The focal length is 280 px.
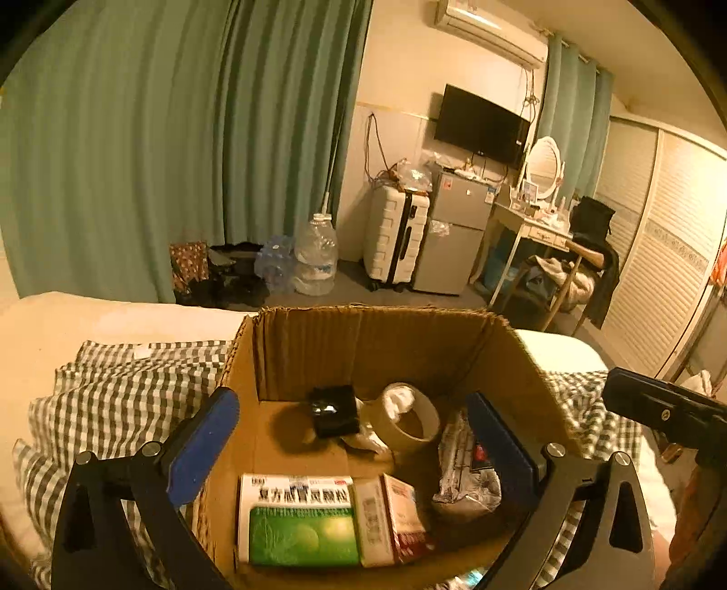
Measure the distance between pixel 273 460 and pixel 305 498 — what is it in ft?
0.33

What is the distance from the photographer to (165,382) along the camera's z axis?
286 millimetres

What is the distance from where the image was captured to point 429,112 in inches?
58.50

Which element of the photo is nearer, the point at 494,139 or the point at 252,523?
the point at 252,523

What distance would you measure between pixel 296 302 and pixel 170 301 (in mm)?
707

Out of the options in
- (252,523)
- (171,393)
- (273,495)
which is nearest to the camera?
(252,523)

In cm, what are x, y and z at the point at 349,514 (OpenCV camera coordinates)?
(-0.2, 15.3, 16.9)

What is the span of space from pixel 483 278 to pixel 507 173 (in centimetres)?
86.5

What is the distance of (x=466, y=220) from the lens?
5.099 ft

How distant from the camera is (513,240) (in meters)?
1.63

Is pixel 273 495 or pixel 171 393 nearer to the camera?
pixel 273 495

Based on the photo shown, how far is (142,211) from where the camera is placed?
2.912 feet

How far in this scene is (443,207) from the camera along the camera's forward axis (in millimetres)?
1494

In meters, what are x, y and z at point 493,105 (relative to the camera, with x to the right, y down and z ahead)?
(0.985, -1.435, 1.375)

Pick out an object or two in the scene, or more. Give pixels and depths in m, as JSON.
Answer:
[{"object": "green-and-white medicine carton", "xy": [298, 522], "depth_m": 0.159}, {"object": "black pouch", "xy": [334, 409], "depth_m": 0.291}, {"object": "tape roll", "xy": [411, 418], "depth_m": 0.320}]

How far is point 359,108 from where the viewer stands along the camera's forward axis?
4.827ft

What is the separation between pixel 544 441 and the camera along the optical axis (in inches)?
7.41

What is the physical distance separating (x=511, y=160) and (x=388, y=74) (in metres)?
1.07
